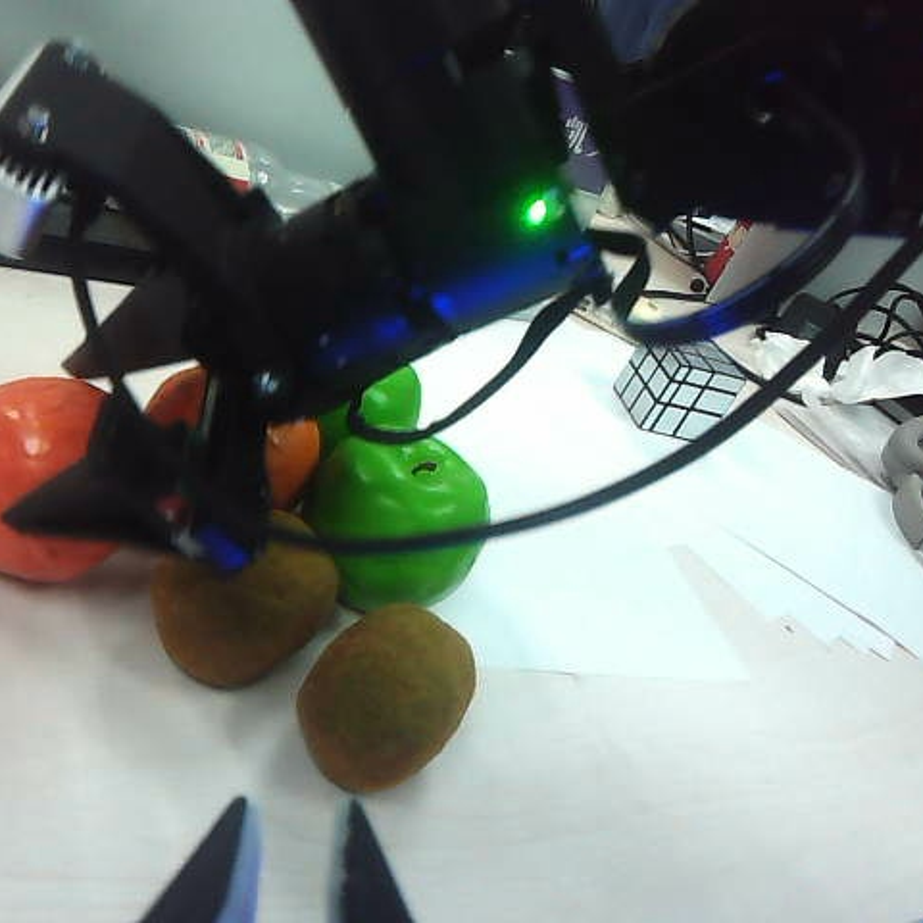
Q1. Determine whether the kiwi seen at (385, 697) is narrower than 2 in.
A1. No

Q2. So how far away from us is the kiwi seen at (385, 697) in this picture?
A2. 28.5 cm

